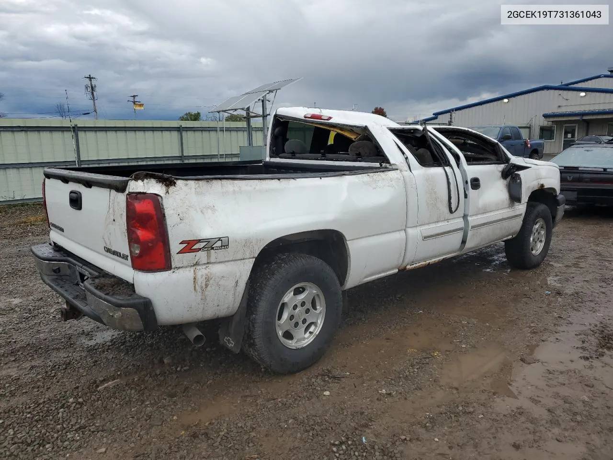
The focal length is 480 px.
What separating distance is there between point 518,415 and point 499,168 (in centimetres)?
296

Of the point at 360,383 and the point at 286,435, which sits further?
the point at 360,383

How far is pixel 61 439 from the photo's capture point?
2725 millimetres

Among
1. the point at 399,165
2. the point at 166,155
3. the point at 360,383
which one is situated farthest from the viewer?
the point at 166,155

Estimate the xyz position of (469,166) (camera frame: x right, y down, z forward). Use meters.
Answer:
(1.61, -0.62, 4.73)

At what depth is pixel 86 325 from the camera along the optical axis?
436 cm

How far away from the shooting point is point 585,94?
2950 cm

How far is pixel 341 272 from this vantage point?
3.73 metres

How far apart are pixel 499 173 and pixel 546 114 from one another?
29714mm

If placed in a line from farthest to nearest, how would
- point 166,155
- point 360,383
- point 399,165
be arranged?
point 166,155 > point 399,165 > point 360,383

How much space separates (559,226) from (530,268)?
3.69 m

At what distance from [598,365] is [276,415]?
8.06ft

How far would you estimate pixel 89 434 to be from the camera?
9.07 feet

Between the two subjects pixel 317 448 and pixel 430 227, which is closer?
pixel 317 448

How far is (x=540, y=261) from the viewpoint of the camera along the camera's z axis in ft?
20.0

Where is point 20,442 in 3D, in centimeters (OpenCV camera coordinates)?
(-161, 120, 269)

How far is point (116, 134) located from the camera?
13.6m

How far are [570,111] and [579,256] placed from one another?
27787 millimetres

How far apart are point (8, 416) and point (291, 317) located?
1.86 metres

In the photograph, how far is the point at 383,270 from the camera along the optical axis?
3918 millimetres

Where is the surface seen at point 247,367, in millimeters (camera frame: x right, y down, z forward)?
(-438, 1020, 3535)

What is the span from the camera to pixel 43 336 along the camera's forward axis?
13.4 ft

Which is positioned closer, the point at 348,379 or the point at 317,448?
the point at 317,448
